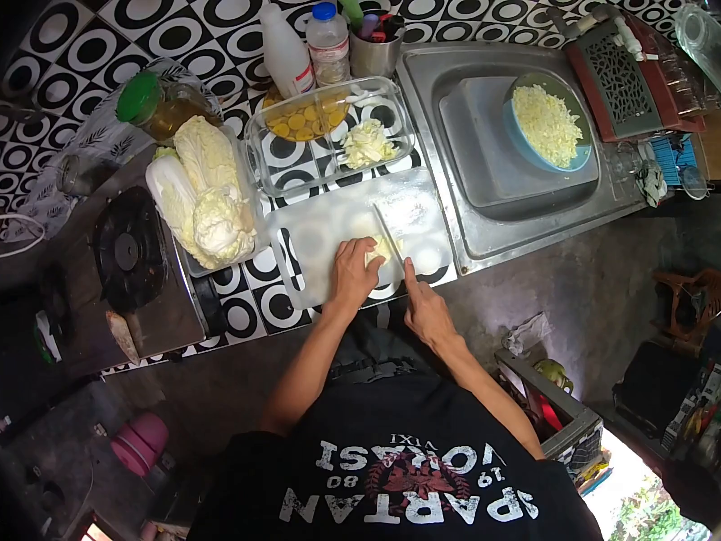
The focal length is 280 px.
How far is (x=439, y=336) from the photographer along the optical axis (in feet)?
1.401

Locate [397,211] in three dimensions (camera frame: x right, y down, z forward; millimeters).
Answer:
(67, -110, 502)

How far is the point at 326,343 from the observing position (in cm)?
40.7

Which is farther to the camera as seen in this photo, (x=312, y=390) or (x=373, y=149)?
(x=373, y=149)

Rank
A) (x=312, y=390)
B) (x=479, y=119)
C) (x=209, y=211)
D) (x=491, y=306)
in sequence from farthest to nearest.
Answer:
(x=491, y=306) > (x=479, y=119) > (x=312, y=390) > (x=209, y=211)

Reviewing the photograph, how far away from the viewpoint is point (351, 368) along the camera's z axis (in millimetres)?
465

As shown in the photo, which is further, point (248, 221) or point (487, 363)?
point (487, 363)

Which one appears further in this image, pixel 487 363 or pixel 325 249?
pixel 487 363

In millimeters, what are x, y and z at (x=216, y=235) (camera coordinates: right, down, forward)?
(-192, -46, 332)

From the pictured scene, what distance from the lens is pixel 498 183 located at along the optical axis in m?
0.467

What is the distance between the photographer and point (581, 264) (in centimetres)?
131.8

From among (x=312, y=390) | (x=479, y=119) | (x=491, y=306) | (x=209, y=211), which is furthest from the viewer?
(x=491, y=306)

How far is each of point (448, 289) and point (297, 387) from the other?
44.26 inches

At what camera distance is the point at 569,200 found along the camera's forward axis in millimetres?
569

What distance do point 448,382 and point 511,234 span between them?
328mm

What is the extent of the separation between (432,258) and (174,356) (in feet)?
1.878

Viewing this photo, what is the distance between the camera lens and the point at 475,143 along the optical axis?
0.473 m

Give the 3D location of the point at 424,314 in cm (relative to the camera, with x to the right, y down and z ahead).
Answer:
(10.2, 7.0, 43.1)

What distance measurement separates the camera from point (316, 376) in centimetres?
38.3

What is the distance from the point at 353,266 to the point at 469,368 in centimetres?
24.5

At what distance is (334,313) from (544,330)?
153.2 cm

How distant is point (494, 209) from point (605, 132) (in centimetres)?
41.9

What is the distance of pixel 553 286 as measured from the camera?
1354 millimetres
